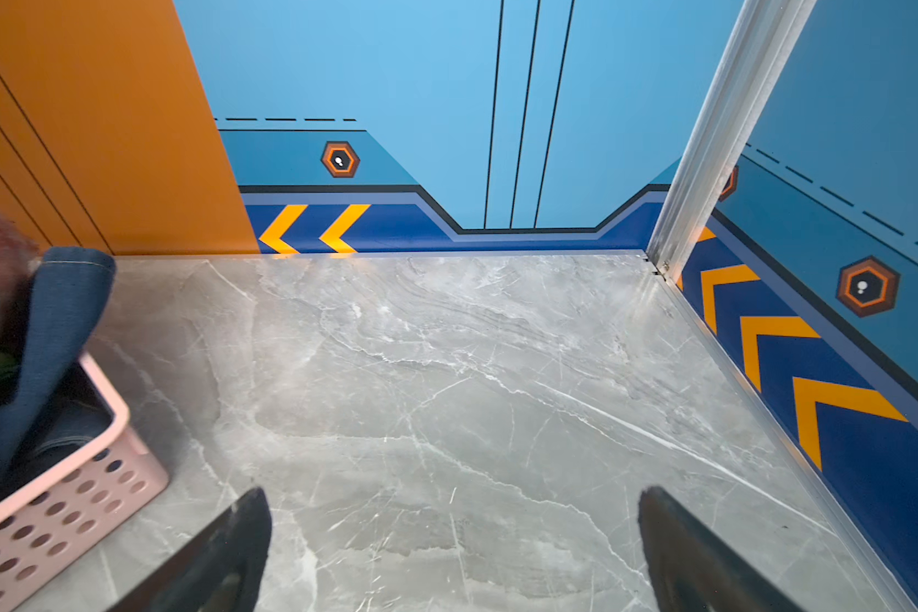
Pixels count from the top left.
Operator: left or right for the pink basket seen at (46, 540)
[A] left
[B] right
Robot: A
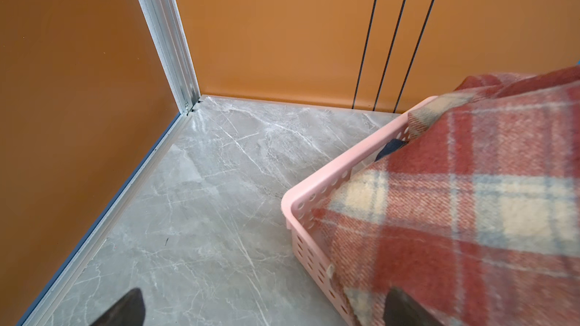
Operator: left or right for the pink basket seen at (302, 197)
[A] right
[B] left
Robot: A
